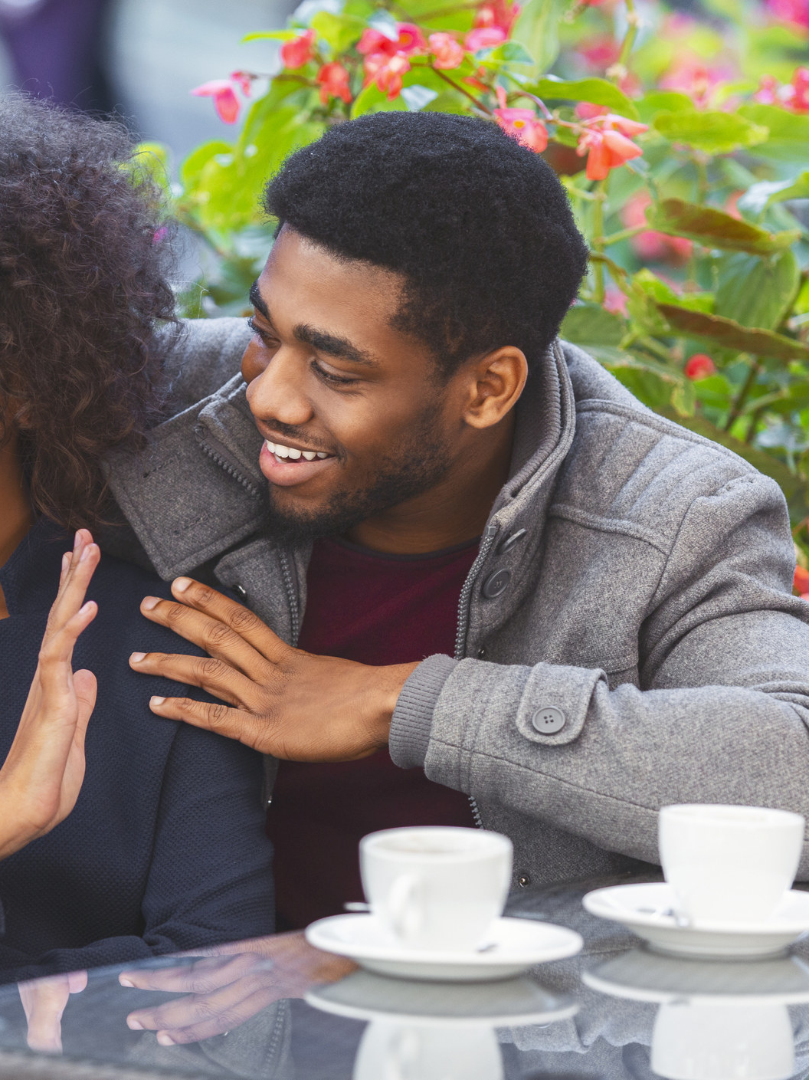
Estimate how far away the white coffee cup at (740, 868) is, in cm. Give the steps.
Edges: (659, 852), (801, 852)
Actual size ~ 9.1 cm
Apparent size = 801 - 659 = 142 px
Focal length ~ 6960 px
Distance from the camera = focal length * actual size / apparent size = 6960 * 9.1 / 142 = 446.0 cm
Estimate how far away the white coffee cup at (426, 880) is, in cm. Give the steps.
Edges: (361, 878), (510, 878)
Actual size ~ 9.5 cm
Apparent size = 510 - 361 = 149 px
Distance from the camera = focal length * actual size / apparent size = 6960 * 9.5 / 149 = 443.8 cm
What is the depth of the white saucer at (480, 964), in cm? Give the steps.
Edges: (308, 942), (581, 949)
Actual size ~ 17.5 cm
Apparent size = sqrt((581 - 308)**2 + (949 - 942)**2) = 273 px
Distance from the camera = focal length * actual size / apparent size = 6960 * 17.5 / 273 = 446.2 cm
